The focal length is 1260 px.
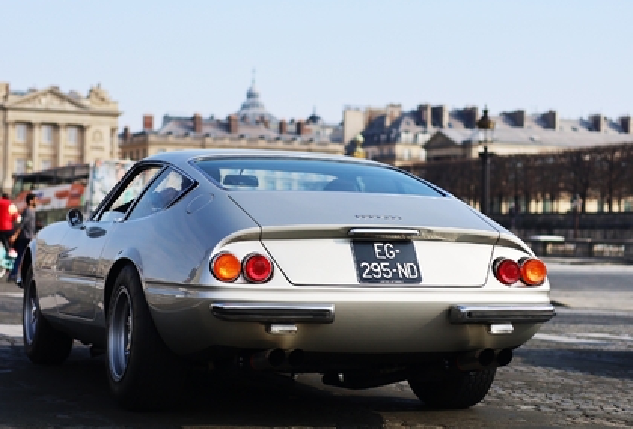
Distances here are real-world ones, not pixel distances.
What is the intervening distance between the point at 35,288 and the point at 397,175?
289cm

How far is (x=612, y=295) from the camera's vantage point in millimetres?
22597

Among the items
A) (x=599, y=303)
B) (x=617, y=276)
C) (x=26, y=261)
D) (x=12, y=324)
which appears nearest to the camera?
(x=26, y=261)

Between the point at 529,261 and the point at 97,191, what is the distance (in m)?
46.5

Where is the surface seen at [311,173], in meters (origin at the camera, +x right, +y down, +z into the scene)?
(-0.03, -0.21, 6.48)

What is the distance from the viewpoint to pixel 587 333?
523 inches

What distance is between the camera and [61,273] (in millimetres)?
7505

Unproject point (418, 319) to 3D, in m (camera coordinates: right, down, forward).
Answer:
(0.44, 0.46, 5.50)

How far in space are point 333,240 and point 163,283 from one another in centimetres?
80

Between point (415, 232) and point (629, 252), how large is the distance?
47147 mm

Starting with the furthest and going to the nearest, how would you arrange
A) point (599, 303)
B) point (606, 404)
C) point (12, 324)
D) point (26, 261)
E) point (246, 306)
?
point (599, 303)
point (12, 324)
point (26, 261)
point (606, 404)
point (246, 306)

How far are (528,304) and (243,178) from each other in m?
1.51

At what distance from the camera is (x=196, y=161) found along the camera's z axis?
6445 millimetres

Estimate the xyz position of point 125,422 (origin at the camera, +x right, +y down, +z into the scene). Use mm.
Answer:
(-880, 961, 5750)

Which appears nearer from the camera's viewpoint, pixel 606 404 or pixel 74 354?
pixel 606 404

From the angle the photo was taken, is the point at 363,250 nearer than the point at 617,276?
Yes

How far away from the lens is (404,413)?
21.0 ft

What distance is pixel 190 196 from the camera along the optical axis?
235 inches

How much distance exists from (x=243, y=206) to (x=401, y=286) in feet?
2.60

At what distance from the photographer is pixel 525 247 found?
5898 mm

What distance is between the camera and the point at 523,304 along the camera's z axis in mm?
5810

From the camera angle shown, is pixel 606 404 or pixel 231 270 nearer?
pixel 231 270

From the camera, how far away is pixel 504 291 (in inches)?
228
